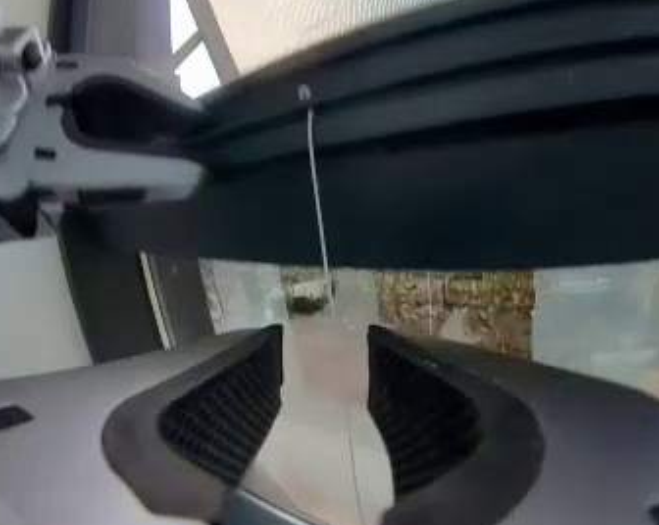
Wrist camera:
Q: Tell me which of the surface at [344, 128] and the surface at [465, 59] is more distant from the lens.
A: The surface at [344, 128].
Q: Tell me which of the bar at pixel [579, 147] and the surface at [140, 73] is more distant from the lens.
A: The surface at [140, 73].
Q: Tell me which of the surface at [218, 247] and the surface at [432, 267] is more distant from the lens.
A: The surface at [218, 247].
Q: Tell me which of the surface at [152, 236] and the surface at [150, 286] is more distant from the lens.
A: The surface at [150, 286].
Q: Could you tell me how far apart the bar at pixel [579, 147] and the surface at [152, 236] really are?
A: About 34.4 centimetres.
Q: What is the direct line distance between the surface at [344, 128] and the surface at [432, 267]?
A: About 8.3 centimetres.
